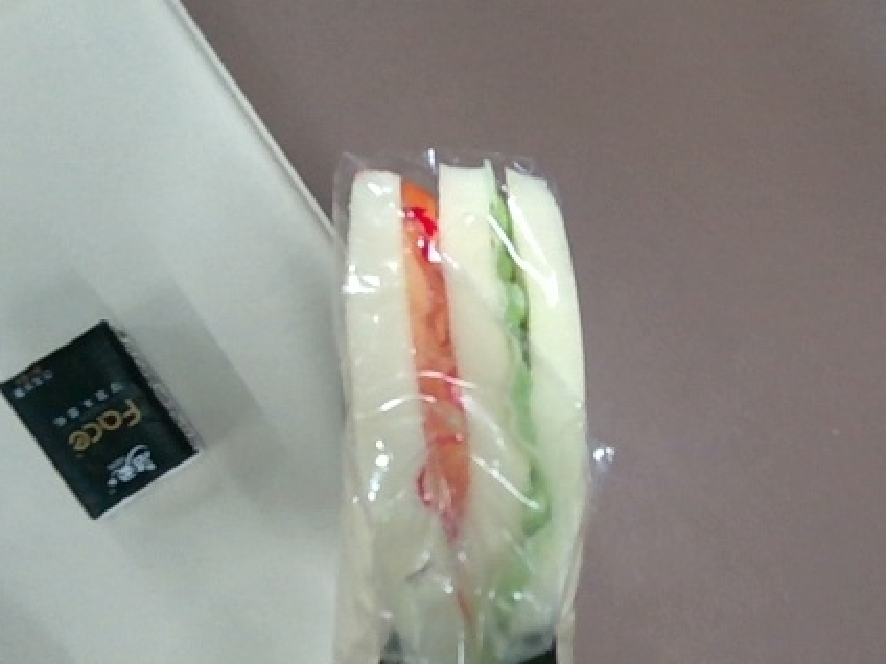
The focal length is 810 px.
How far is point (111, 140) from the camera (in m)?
0.381
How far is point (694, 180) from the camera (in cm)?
42.5
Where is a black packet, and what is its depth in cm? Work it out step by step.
Pixel: (92, 406)
Edge pixels: (56, 351), (145, 485)
Size in the image = sqrt((145 - 56)^2 + (485 - 351)^2) = 161 px
True size ≈ 7.1 cm
Depth = focal length * true size / size in the image = 810 * 7.1 / 161 = 35.7 cm
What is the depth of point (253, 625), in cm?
38.8
